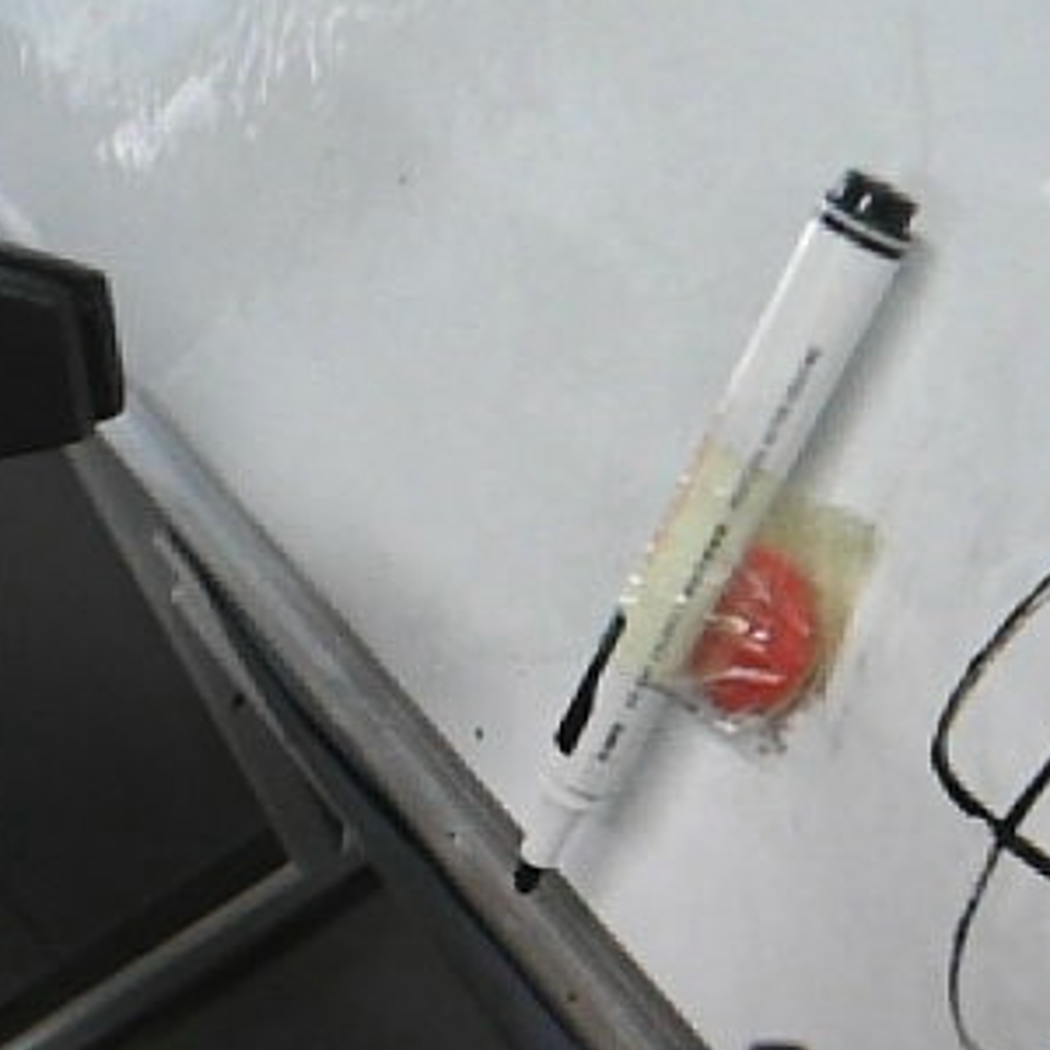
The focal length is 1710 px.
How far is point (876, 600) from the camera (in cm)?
28.1
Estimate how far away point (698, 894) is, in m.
0.31
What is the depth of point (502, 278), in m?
0.35
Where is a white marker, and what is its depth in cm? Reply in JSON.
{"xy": [848, 257], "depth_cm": 25.9}
